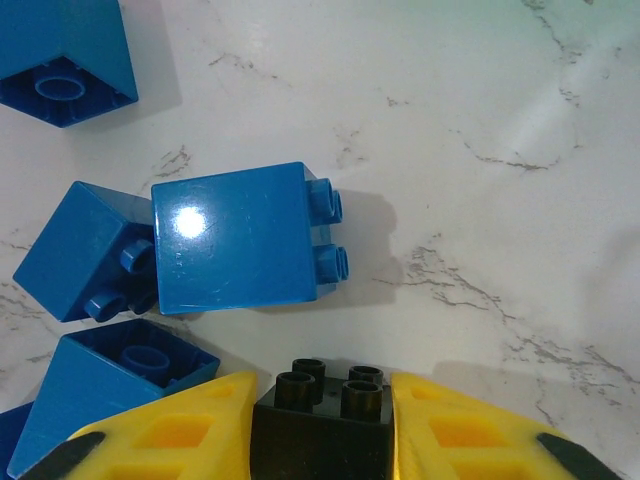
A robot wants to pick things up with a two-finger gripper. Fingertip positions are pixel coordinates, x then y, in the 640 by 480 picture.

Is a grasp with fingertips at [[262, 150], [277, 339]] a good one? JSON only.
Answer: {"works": true}

